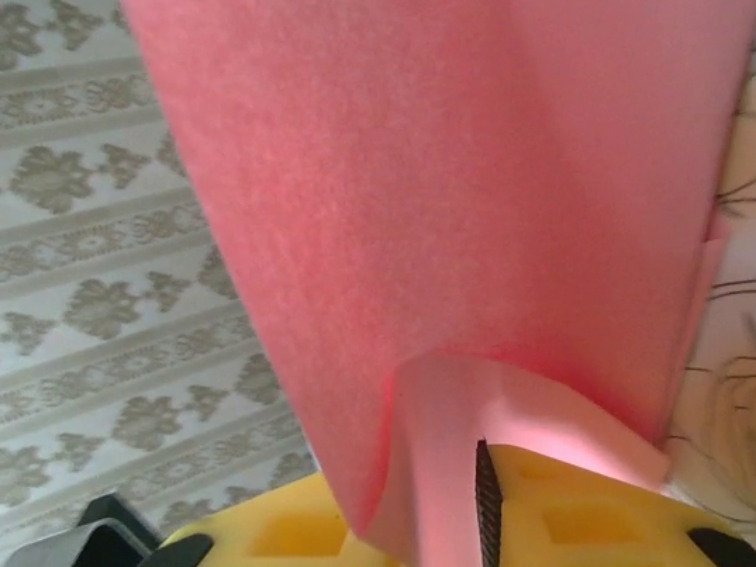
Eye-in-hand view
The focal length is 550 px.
Question: What translation of the gripper, in its own frame, lands the fingertips on the pink-red paper at pixel (451,130), in m? A rough figure will do. Return JSON. Positive means right and down and forward.
Answer: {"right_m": 0.00, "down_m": -0.06, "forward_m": 0.00}

